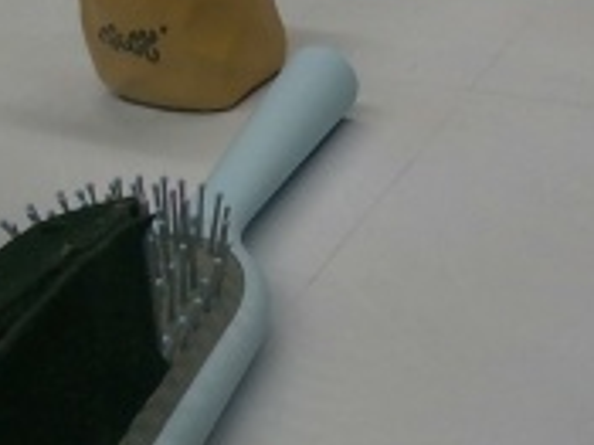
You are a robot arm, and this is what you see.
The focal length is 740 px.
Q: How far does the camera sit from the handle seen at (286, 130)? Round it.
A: Around 26 centimetres.
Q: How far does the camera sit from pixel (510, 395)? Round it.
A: Around 17 centimetres.
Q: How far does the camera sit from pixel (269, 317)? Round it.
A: Around 22 centimetres.
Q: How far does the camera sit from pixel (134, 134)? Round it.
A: Around 32 centimetres.
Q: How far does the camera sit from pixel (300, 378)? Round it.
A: Around 19 centimetres.
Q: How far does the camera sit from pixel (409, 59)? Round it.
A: Around 34 centimetres.
